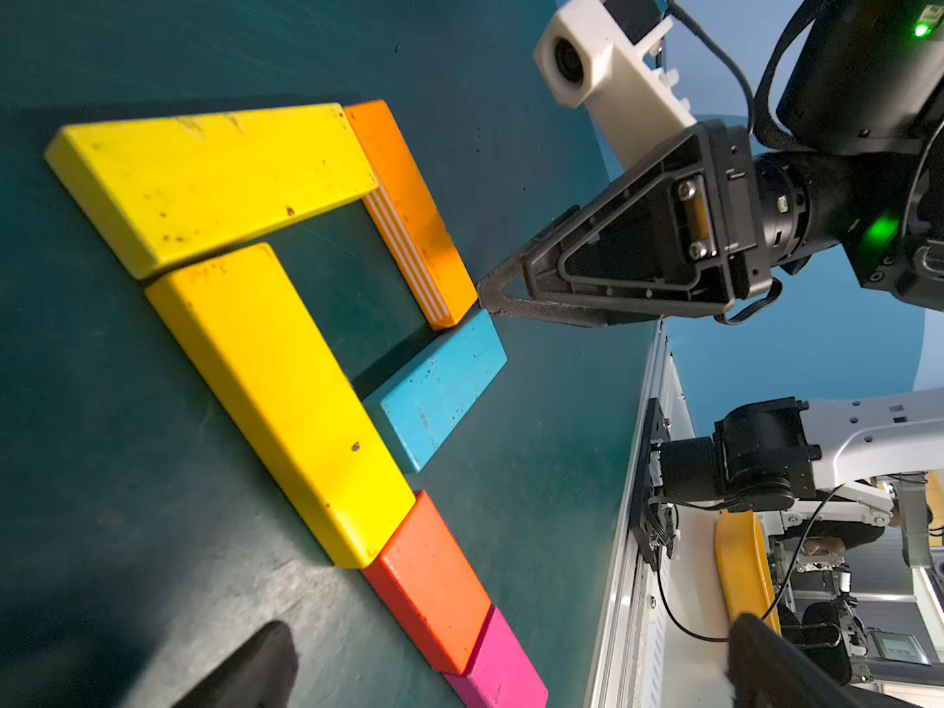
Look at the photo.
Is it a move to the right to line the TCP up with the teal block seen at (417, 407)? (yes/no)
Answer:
No.
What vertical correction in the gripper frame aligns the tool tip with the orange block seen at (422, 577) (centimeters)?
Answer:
The up/down offset of the orange block seen at (422, 577) from the tool axis, in the gripper's frame, is 3.9 centimeters down.
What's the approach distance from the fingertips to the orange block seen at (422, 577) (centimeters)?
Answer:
4.1 centimeters forward.
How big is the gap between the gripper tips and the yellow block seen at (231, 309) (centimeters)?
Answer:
Around 9.6 centimeters to the yellow block seen at (231, 309).
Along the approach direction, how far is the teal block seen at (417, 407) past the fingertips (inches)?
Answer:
The teal block seen at (417, 407): 3.0 inches.
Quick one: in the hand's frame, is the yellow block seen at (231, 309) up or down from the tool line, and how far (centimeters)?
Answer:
The up/down move of the end effector in its own frame that lines it up with the yellow block seen at (231, 309) is 5.1 centimeters up.
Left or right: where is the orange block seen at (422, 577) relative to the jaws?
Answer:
left
